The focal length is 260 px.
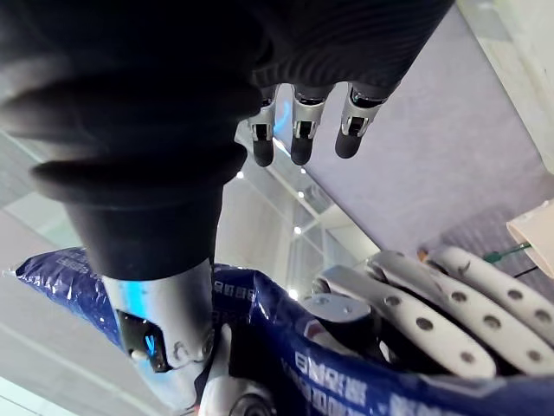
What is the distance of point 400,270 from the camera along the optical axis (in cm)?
9.9

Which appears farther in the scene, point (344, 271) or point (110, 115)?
point (344, 271)

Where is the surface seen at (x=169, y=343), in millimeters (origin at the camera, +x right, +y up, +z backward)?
(-28, -35, -72)

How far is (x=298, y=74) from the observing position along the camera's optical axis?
7.3cm

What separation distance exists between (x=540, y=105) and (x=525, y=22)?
0.489 ft

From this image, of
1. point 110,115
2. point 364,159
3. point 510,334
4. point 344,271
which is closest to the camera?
point 110,115

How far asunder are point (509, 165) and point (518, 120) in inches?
3.27

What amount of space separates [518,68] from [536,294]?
43.9 cm

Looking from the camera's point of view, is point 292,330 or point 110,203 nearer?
point 110,203

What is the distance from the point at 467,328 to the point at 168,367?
0.09 meters

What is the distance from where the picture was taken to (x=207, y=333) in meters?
0.08

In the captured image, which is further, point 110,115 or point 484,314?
point 484,314

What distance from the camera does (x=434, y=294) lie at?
3.42 inches

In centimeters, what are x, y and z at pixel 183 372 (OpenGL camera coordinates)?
(-2.6, -4.5, -7.6)

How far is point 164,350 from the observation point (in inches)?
2.88

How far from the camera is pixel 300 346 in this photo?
0.07 m

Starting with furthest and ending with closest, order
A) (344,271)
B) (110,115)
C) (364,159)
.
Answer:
(364,159) → (344,271) → (110,115)

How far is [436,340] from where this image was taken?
0.236 feet

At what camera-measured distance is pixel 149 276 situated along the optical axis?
0.200ft

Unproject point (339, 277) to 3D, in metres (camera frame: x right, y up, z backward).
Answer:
(0.026, -0.023, -0.097)

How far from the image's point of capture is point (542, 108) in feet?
1.23

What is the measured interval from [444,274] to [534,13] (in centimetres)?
37.8
